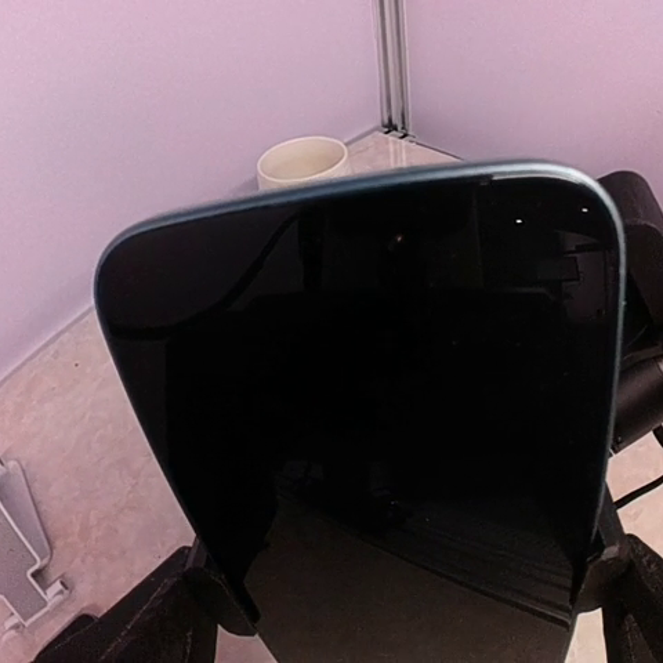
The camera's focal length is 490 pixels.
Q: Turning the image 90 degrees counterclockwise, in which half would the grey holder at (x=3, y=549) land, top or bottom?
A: Bottom.
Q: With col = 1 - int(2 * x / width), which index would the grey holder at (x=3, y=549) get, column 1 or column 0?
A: Column 1.
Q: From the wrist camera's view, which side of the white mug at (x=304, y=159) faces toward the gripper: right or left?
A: Right.
